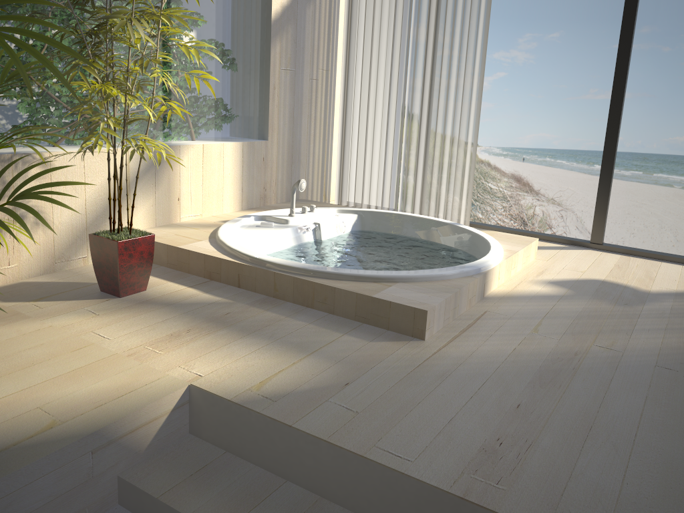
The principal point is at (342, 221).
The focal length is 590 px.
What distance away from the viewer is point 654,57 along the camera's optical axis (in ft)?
41.0

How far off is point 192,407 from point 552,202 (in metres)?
13.1

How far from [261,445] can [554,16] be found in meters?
13.3

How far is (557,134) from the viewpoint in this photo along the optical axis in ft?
44.1

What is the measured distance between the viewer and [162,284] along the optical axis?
2.81 metres

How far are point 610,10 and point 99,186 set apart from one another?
12657 mm

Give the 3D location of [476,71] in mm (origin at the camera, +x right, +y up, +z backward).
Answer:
(945, 1053, -4153)

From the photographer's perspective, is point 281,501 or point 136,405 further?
point 136,405

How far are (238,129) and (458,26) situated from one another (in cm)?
172

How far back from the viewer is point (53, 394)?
1.77m

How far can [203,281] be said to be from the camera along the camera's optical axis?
9.47 feet

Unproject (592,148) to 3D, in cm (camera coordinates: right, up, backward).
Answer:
(563, 162, -1326)

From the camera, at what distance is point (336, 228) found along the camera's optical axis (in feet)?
12.8

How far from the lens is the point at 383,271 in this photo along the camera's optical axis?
2.67m

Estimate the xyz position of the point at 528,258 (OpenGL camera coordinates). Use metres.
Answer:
(1.11, -0.23, -3.52)

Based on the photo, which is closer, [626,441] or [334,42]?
[626,441]

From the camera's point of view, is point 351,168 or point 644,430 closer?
point 644,430

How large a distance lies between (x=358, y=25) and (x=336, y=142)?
3.07 feet

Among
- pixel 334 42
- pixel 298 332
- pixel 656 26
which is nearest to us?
pixel 298 332

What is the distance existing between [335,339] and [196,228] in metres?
1.48

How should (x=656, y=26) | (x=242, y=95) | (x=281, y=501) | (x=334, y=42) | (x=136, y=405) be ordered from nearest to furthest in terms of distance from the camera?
1. (x=281, y=501)
2. (x=136, y=405)
3. (x=242, y=95)
4. (x=334, y=42)
5. (x=656, y=26)

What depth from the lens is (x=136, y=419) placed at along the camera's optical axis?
5.62ft

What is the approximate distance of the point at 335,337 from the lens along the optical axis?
230cm
